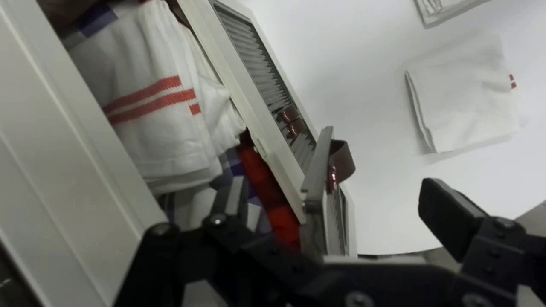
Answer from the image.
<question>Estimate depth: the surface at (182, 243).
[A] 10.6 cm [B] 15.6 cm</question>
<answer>A</answer>
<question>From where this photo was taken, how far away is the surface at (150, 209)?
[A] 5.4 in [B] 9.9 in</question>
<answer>A</answer>
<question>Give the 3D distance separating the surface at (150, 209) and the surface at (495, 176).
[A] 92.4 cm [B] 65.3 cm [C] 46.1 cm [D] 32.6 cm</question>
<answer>B</answer>
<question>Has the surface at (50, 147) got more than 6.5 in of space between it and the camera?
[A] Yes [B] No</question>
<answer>B</answer>
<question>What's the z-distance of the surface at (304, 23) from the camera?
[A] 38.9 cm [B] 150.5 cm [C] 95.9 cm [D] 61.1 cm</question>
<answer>D</answer>
